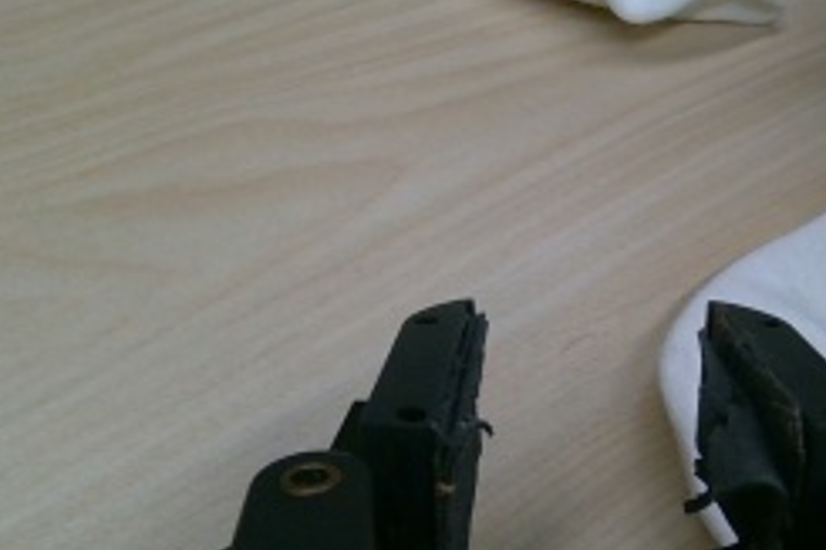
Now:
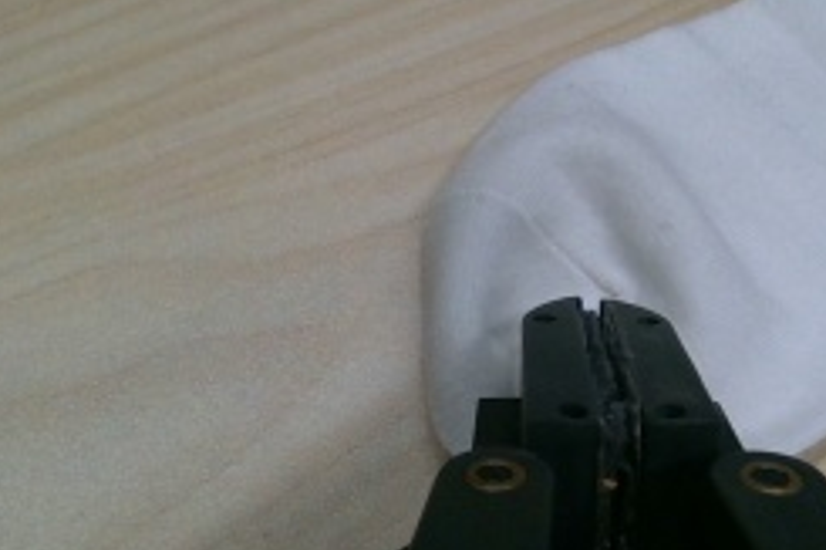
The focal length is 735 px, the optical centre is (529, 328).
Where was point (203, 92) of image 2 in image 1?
[302, 29]
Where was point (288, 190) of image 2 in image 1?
[362, 86]
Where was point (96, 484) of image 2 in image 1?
[251, 239]
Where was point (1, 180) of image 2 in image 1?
[176, 73]
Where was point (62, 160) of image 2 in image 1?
[214, 63]
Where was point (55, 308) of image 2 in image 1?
[217, 145]
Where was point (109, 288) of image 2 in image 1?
[250, 135]
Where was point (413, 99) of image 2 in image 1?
[441, 37]
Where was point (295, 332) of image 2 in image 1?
[371, 164]
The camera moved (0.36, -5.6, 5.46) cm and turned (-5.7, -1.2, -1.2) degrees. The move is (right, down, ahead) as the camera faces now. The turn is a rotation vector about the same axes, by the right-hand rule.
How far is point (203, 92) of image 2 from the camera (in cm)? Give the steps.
Same point in image 1: (302, 29)
Lens distortion: small
With the camera's turn undone = (302, 29) rotated by (5.7, 1.2, 1.2) degrees = (316, -63)
Disparity in y = -63 − 92 = -155 px
Pixels from centre = -63 − 328 = -391 px
Depth = (focal length × move down − pixels from centre × move ahead) / disparity = (735 × (-5.6) − (-391) × 5.46) / (-155) = (-4116 − (-2134.86)) / (-155) = -1981.14 / (-155) = 12.8 cm
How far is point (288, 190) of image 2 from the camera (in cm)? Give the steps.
Same point in image 1: (362, 86)
Lens distortion: small
With the camera's turn undone = (362, 86) rotated by (5.7, 1.2, 1.2) degrees = (378, 0)
Disparity in y = 0 − 190 = -190 px
Pixels from centre = 0 − 328 = -328 px
Depth = (focal length × move down − pixels from centre × move ahead) / disparity = (735 × (-5.6) − (-328) × 5.46) / (-190) = (-4116 − (-1790.88)) / (-190) = -2325.12 / (-190) = 12.2 cm
